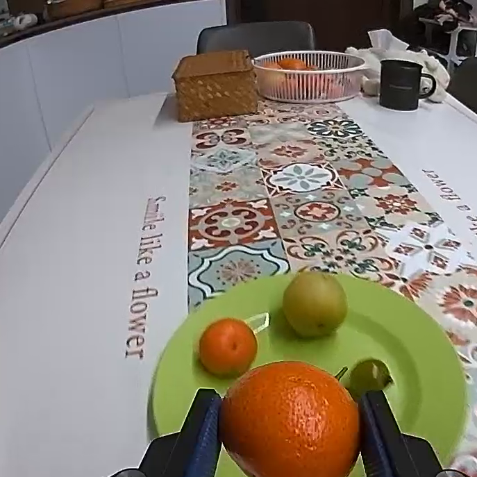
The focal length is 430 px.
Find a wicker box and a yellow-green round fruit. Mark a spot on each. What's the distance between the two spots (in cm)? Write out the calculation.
Wicker box: pixel (215, 85), depth: about 73.0 cm
Yellow-green round fruit: pixel (315, 305), depth: about 31.2 cm
Difference in the image plane: about 42.9 cm
Depth difference = 73.0 - 31.2 = 41.8 cm
Total distance = sqrt(difference in the image plane^2 + depth difference^2) = sqrt(42.9^2 + 41.8^2) = 59.9 cm
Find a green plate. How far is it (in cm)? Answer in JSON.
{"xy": [385, 326], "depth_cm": 33.3}
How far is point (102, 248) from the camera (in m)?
0.454
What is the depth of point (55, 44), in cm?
139.5
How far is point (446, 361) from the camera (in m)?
0.296
